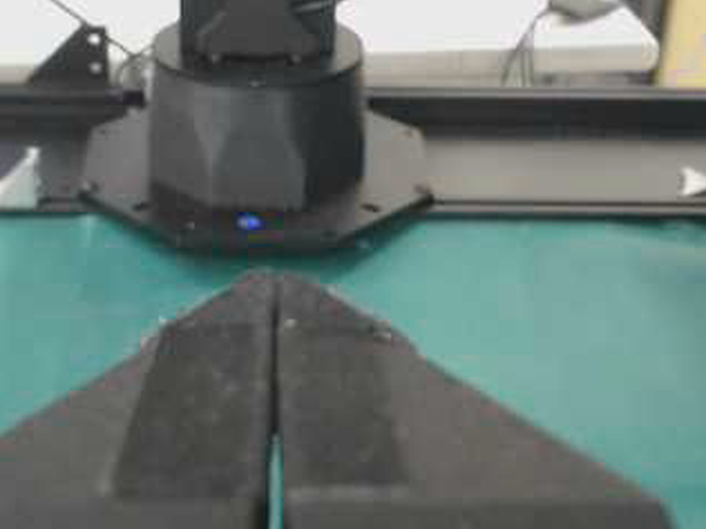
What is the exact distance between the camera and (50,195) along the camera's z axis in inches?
32.45

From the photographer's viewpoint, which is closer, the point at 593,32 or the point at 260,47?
the point at 260,47

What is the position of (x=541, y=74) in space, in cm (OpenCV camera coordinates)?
(14.0, -14.2, 109.3)

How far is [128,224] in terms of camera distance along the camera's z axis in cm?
78.5

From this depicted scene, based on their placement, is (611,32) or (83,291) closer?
(83,291)

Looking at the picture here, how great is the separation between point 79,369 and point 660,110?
454 mm

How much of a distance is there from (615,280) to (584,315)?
4.3 cm

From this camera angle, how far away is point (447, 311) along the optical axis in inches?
28.95

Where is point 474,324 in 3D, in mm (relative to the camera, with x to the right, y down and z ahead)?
(60, 30, 726)

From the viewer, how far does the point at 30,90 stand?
931mm

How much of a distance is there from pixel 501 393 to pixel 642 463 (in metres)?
0.074

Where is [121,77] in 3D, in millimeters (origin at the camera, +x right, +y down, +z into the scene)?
(-156, -127, 973)

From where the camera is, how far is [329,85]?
0.768 meters

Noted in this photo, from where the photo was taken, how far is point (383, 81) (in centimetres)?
100.5

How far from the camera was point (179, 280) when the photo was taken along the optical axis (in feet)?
2.453

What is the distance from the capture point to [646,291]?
76.2 cm

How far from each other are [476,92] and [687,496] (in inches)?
15.63

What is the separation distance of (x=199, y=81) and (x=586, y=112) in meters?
0.299

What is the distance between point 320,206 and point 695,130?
11.33 inches

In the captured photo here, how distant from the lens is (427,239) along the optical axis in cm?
80.0
